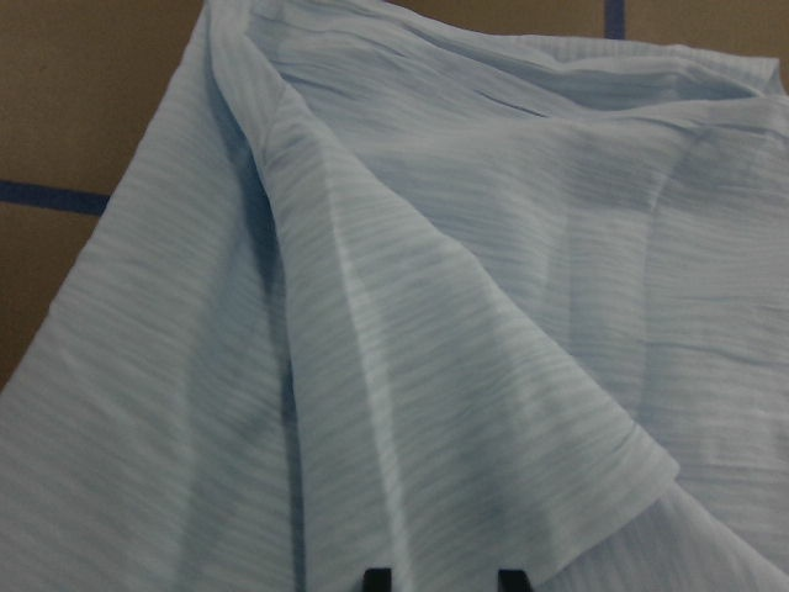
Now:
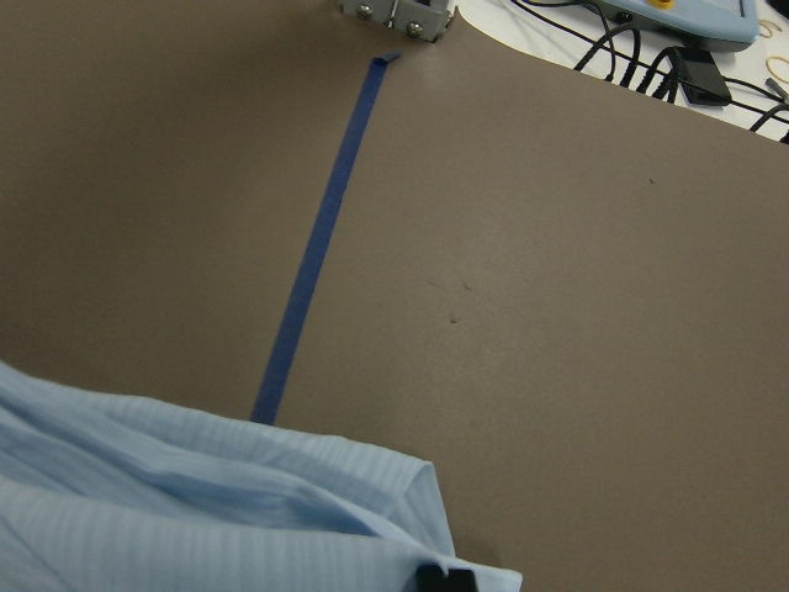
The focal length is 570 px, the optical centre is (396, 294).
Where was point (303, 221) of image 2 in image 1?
out of view
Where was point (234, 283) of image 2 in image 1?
out of view
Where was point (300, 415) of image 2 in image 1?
[660, 43]
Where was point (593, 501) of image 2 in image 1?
out of view
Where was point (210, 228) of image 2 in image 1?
out of view
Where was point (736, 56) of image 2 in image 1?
out of view
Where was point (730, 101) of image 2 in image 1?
out of view
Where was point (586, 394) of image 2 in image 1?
out of view
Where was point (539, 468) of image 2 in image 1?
out of view
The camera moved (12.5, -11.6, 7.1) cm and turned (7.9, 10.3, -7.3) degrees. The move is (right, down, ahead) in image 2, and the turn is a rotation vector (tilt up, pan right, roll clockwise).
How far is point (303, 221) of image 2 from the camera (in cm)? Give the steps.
Same point in image 1: out of view, so can't triangulate
Depth by eye ≈ 27.6 cm
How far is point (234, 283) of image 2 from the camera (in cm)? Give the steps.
Same point in image 1: out of view, so can't triangulate
Depth by eye ≈ 25.2 cm
